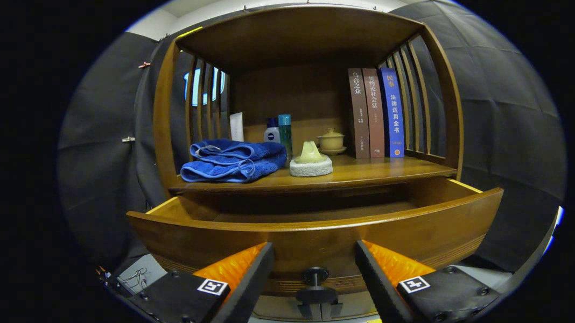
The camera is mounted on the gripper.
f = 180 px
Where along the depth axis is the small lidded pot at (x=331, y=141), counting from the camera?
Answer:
18.6 inches.
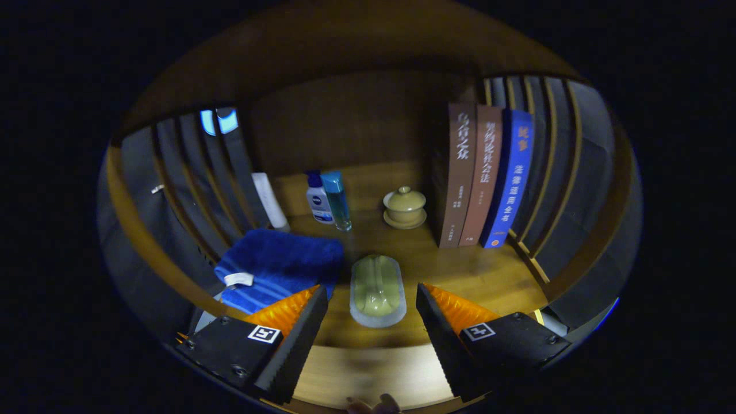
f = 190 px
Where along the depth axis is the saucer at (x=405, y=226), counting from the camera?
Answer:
14.5 inches.
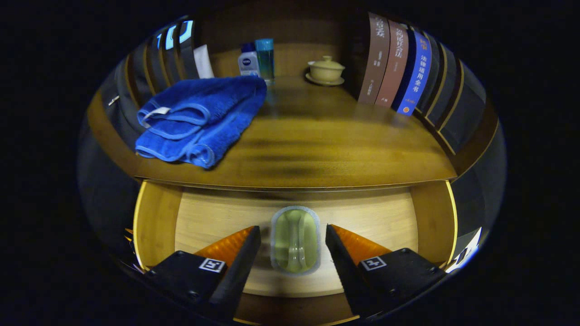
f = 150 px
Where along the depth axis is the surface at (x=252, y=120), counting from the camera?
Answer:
7.6 inches.
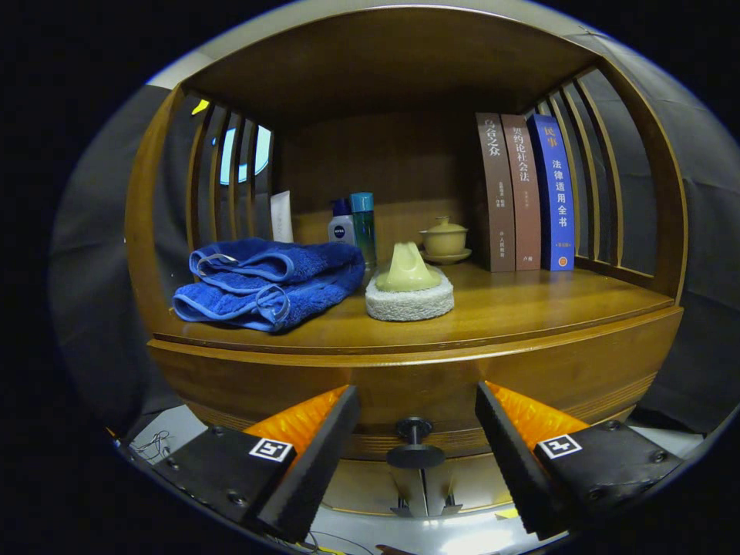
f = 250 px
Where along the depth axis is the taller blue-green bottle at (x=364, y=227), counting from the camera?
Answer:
16.0 inches.
